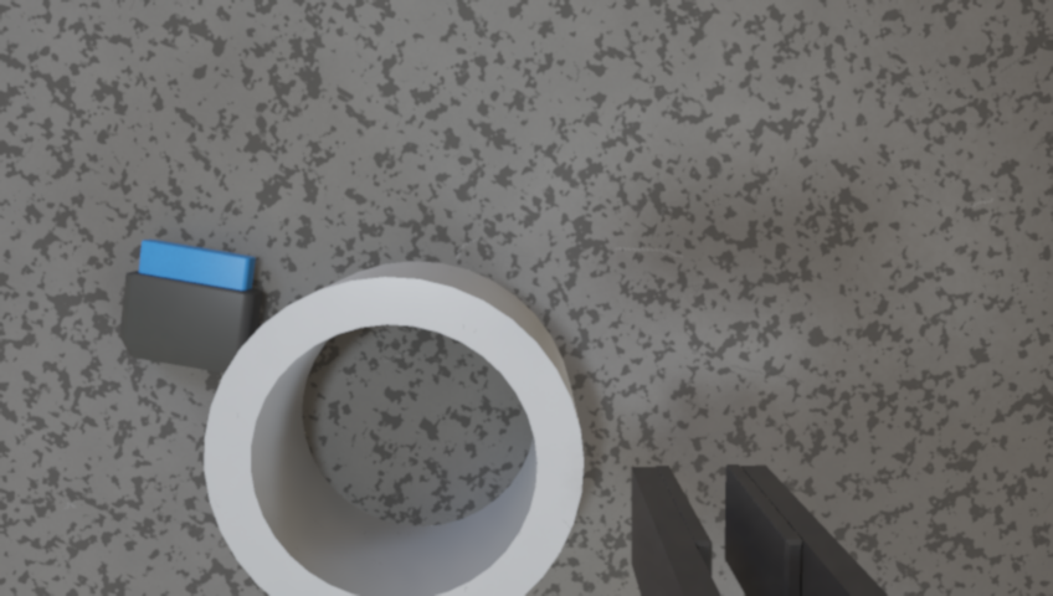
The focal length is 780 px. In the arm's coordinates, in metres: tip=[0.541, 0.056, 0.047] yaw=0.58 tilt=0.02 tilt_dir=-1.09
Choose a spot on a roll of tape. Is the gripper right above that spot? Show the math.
Roll of tape: at (334, 534)
Where the gripper would land: (616, 361)
Offset right in the picture ≈ -0.088 m
Offset up in the picture ≈ -0.046 m
Picture right, in the arm's axes = (cos(yaw), sin(yaw)) = (cos(0.58), sin(0.58)) = (0.836, 0.548)
Picture up, in the arm's axes = (-sin(yaw), cos(yaw)) = (-0.548, 0.836)
Move = offset right × picture right + offset up × picture up = -0.088 × (0.836, 0.548) + (-0.046) × (-0.548, 0.836) = (-0.048, -0.087) m
Goal = tip + move = (0.541, 0.056) + (-0.048, -0.087) = (0.493, -0.031) m
Distance to move = √((-0.048)² + (-0.087)²) = 0.099 m
Lined up (within 0.02 m)? 0.099 ≥ 0.02, so no
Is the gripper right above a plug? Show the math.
Plug: at (189, 306)
Where the gripper would land: (616, 361)
Offset right in the picture ≈ -0.131 m
Offset up in the picture ≈ 0.023 m
Picture right, in the arm's axes = (cos(yaw), sin(yaw)) = (cos(0.58), sin(0.58)) = (0.836, 0.548)
Picture up, in the arm's axes = (-sin(yaw), cos(yaw)) = (-0.548, 0.836)
Move = offset right × picture right + offset up × picture up = -0.131 × (0.836, 0.548) + 0.023 × (-0.548, 0.836) = (-0.122, -0.053) m
Goal = tip + move = (0.541, 0.056) + (-0.122, -0.053) = (0.419, 0.003) m
Distance to move = √((-0.122)² + (-0.053)²) = 0.133 m
Lined up (within 0.02 m)? 0.133 ≥ 0.02, so no
